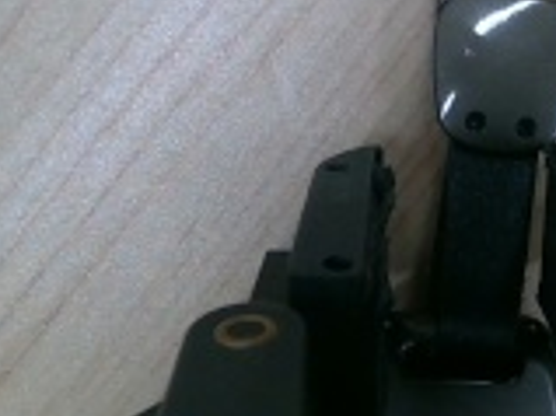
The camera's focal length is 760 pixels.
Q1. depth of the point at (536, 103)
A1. Approximately 8.5cm.

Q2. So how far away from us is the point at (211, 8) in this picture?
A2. Approximately 10.9cm.

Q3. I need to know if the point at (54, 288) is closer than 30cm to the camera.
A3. Yes.

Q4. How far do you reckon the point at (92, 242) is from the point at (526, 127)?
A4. Approximately 6.8cm.

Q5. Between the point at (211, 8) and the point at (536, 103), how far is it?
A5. Approximately 4.9cm.

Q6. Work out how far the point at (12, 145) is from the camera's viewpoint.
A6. Approximately 11.9cm.

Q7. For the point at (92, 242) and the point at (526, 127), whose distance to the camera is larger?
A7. The point at (92, 242).

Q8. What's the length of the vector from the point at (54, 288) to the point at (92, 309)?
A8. Approximately 0.7cm.

